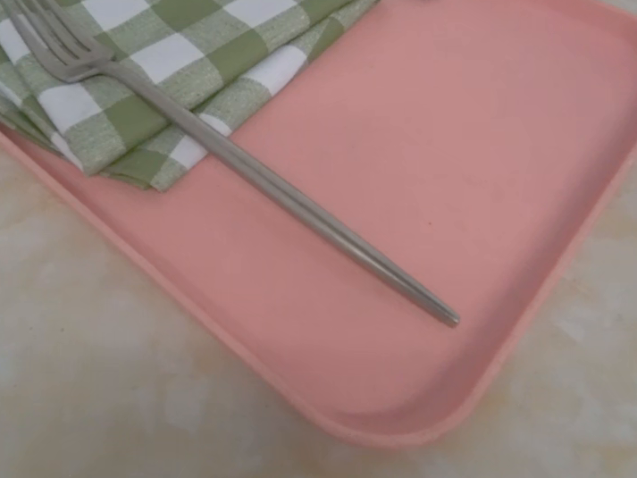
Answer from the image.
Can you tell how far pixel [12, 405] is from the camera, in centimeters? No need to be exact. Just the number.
18
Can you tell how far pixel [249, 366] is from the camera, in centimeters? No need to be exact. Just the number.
18
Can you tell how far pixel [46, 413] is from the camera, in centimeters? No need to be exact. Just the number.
18
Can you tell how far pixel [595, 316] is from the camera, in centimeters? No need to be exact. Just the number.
21
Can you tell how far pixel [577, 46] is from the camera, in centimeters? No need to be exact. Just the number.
27
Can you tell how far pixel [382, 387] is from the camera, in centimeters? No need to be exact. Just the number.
19
